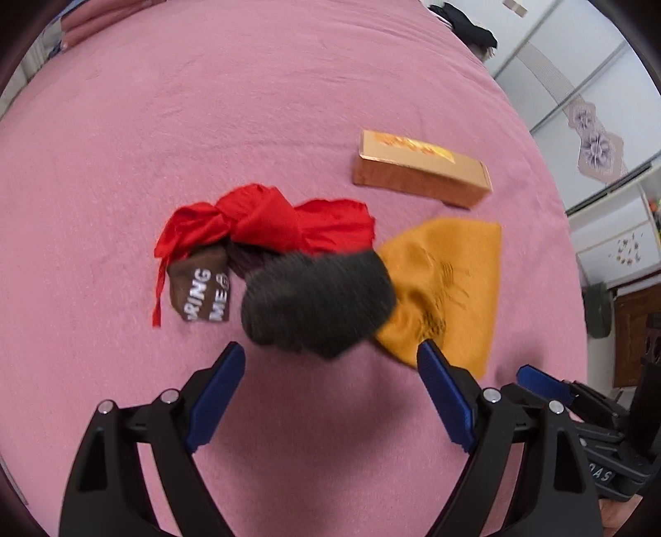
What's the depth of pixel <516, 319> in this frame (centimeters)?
20.5
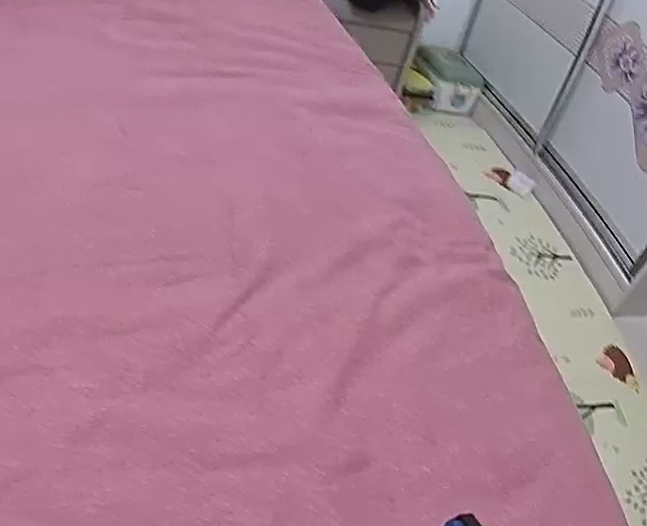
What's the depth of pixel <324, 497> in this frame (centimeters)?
43.7
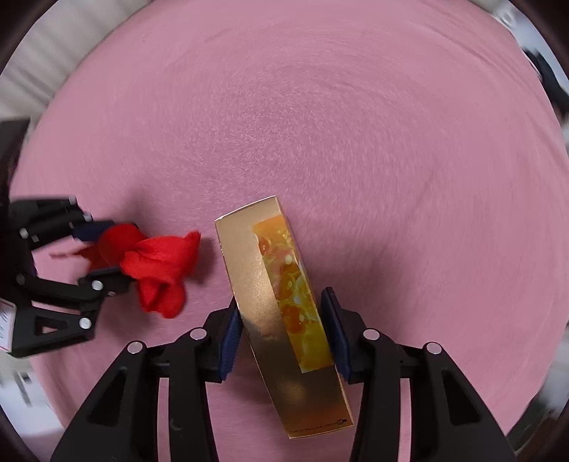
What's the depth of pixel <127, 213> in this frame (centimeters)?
17.1
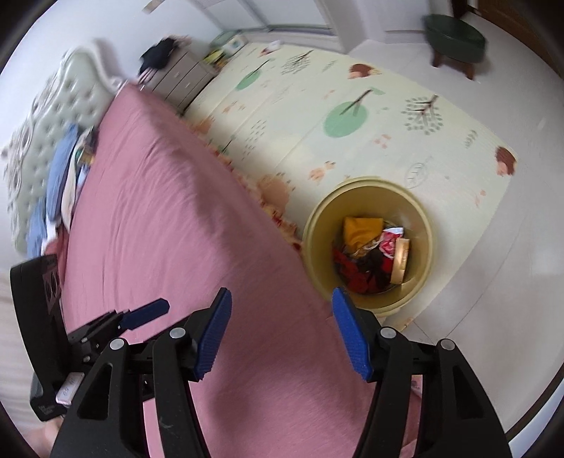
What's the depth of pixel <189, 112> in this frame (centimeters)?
126.8
